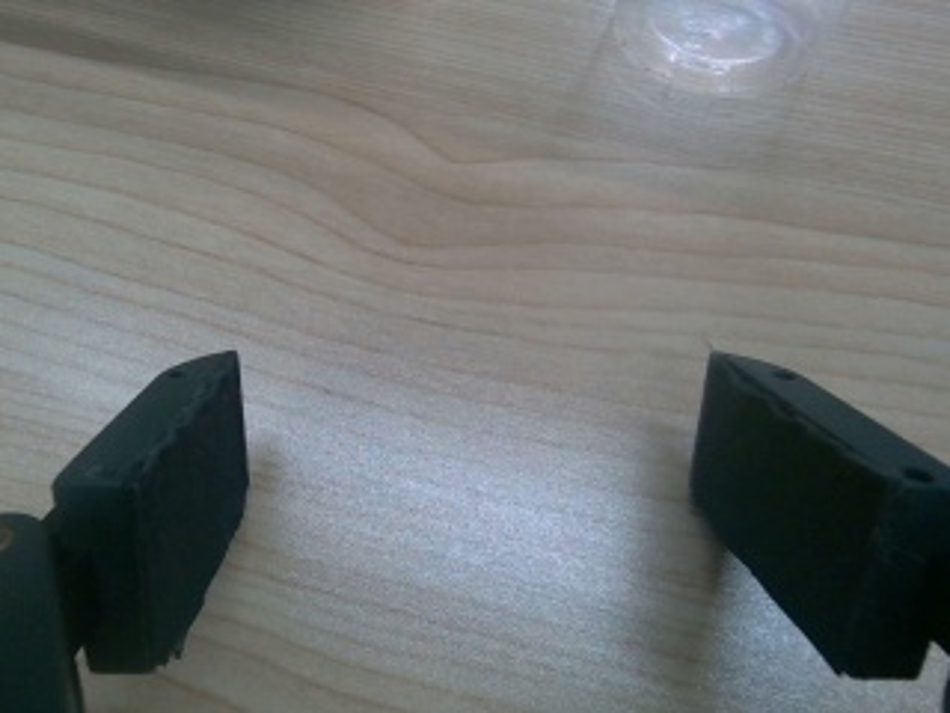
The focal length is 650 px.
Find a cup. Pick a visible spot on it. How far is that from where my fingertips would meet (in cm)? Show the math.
Where the fingertips would meet: at (465, 405), depth ≈ 11.2 cm
Cup: at (728, 49), depth ≈ 15.7 cm
Forward = object depth - fingertip depth = 15.7 - 11.2 = 4.5 cm
Right of the fingertips ≈ 6.8 cm
Down from the fingertips ≈ -8.4 cm
Total distance = √(forward² + right² + down²) = √(4.5² + 6.8² + (-8.4)²) = 11.7 cm
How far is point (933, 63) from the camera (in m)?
0.15
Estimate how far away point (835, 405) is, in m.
0.07
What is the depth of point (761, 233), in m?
0.13
